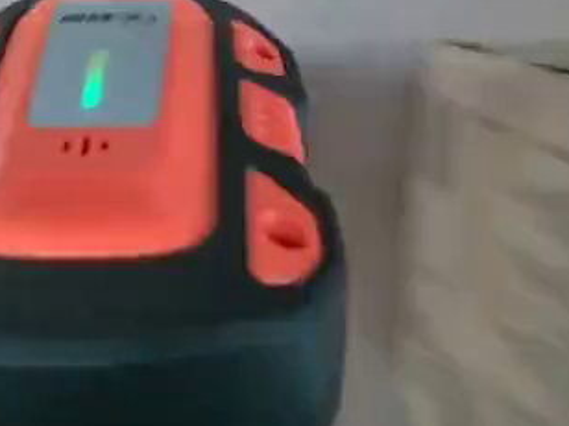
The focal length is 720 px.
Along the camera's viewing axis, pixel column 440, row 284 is 0.355 meters out.
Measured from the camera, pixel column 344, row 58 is 0.386 meters away.
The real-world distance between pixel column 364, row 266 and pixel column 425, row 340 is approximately 0.059 meters.
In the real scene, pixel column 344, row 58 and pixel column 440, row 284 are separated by 0.127 meters, point to point.
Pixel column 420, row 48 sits 0.387 meters from the camera.
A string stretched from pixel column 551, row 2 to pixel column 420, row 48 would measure 0.069 meters.
